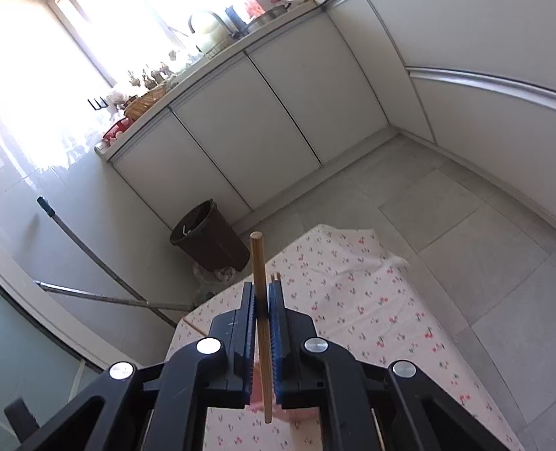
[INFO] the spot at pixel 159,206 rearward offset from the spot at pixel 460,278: 68.6 centimetres
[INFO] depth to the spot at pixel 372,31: 76.8 centimetres
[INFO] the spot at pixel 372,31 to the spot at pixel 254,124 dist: 63.9 centimetres
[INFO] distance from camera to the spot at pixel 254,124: 117.2 centimetres
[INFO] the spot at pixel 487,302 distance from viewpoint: 52.0 centimetres
